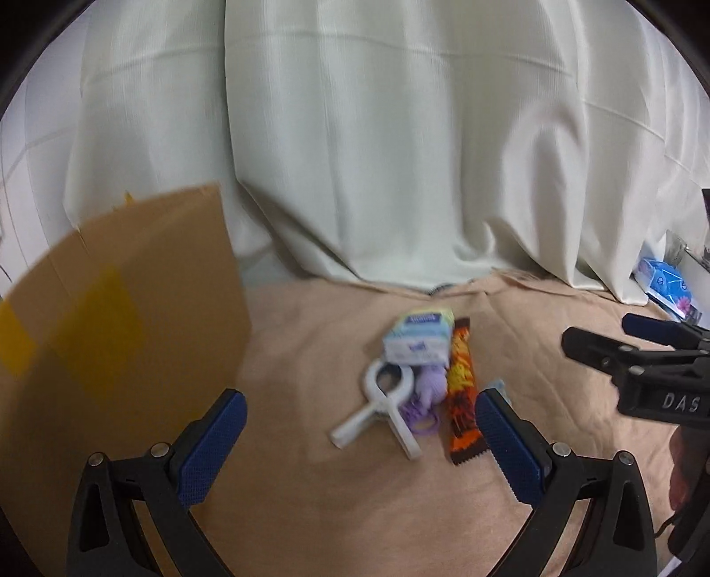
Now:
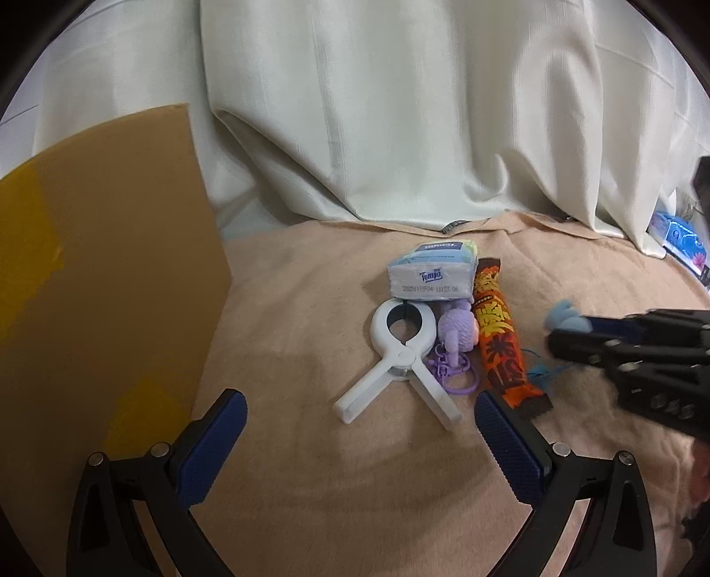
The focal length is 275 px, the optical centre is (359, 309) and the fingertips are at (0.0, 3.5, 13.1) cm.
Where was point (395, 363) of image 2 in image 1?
[377, 408]
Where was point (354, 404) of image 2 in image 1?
[344, 434]
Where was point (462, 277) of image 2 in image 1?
[441, 347]
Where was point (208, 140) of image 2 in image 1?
[233, 203]
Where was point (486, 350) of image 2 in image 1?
[450, 403]
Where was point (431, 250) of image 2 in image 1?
[417, 323]
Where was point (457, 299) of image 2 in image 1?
[436, 365]
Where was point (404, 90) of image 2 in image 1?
[404, 166]
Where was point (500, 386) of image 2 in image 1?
[458, 431]
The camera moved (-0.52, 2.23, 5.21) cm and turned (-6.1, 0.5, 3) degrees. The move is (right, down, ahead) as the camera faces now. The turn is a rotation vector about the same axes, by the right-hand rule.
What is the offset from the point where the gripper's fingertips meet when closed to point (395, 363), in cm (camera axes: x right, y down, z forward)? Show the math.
Match in image 1: (377, 408)
Lens distortion: small
With the camera's turn undone = (377, 408) rotated by (6.1, -0.5, -3) degrees = (378, 375)
Parallax in x = 378 - 395 = -17 px
Pixels from centre = 378 - 359 = 19 px
Depth = (focal length × move right - pixels from centre × move ahead) / parallax = (275 × (-0.52) - 19 × 5.21) / (-17) = (-143 - 98.99) / (-17) = -241.99 / (-17) = 14.2 cm
Right of the camera = (x - centre x) × depth / focal length = (395 - 359) × 14.2 / 275 = 1.9 cm
Down from the camera = (y - centre y) × depth / focal length = (363 - 309) × 14.2 / 275 = 2.8 cm
Offset = (right, down, depth) - fingertips = (1.9, 2.8, 14.2) - (0.0, 3.5, 13.1) = (1.9, -0.7, 1.1) cm
If I closed now, would that point be between the fingertips? maybe
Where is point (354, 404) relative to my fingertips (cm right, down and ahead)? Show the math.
Match in image 1: (344, 434)
Lens distortion: small
With the camera's turn undone = (344, 434) rotated by (6.1, -0.5, -3) degrees = (348, 401)
Parallax in x = 348 - 354 = -6 px, too small to triangulate
Depth ≈ 13.3 cm
Right of the camera ≈ -0.3 cm
Down from the camera ≈ 4.8 cm
Offset = (right, down, depth) - fingertips = (-0.3, 4.8, 13.3) - (0.0, 3.5, 13.1) = (-0.3, 1.3, 0.2) cm
If I closed now, would that point be between the fingertips? maybe
